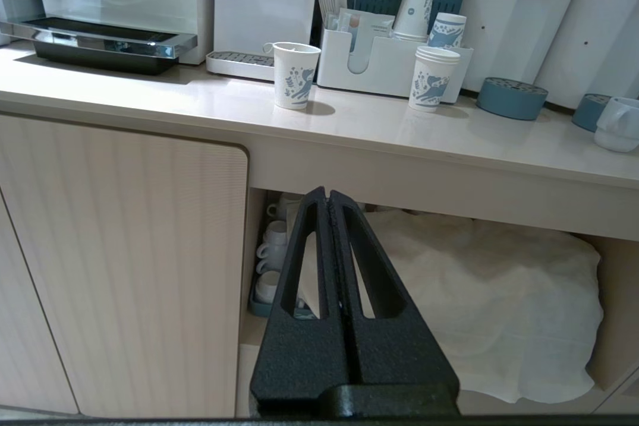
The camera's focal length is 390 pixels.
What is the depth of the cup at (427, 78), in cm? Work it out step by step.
True size: about 5.9 cm
Edge pixels: (413, 76), (448, 83)
Apparent size = sqrt((448 - 413)^2 + (83 - 76)^2) = 36 px
Distance = focal length * true size / apparent size = 390 * 5.9 / 36 = 63.9 cm
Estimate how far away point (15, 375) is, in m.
0.926
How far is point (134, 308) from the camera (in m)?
0.755
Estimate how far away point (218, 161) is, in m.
0.569
